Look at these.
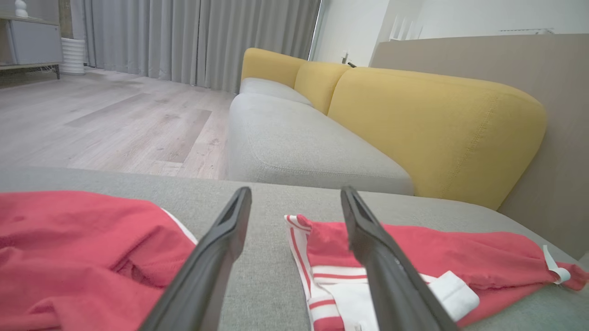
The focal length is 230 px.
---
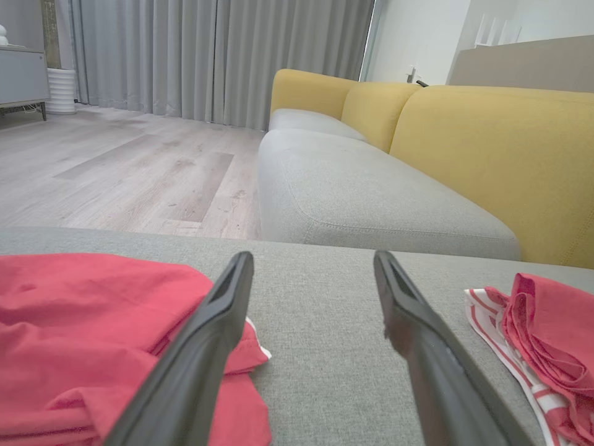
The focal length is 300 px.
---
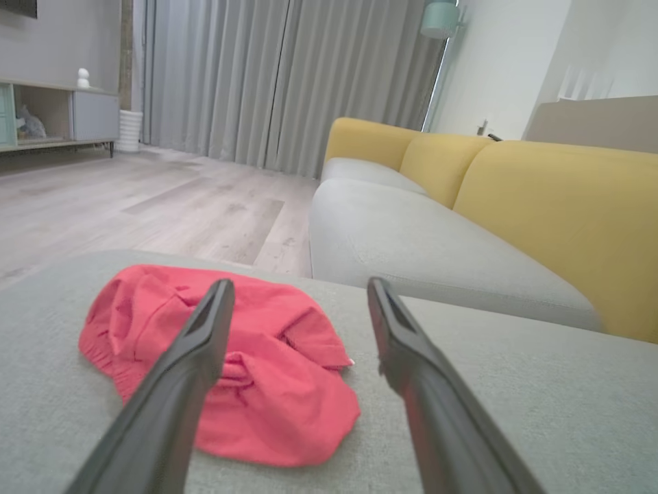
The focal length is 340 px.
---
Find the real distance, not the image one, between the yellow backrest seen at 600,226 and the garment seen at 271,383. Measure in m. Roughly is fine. Approximately 1.0 m
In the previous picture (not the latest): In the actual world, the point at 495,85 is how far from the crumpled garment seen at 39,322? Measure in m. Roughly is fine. Approximately 1.7 m
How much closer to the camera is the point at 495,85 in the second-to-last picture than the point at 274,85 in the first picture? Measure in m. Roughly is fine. 0.9 m
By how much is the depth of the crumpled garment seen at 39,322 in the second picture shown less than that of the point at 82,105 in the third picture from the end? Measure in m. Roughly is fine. 1.4 m
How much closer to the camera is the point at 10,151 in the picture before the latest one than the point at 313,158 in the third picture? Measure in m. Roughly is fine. 2.1 m
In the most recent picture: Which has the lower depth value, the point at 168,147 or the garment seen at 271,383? The garment seen at 271,383
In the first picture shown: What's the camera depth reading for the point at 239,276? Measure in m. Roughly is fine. Approximately 0.2 m
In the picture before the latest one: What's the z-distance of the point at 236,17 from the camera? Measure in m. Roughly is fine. Approximately 3.1 m
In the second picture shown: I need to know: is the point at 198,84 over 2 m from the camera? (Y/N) Y
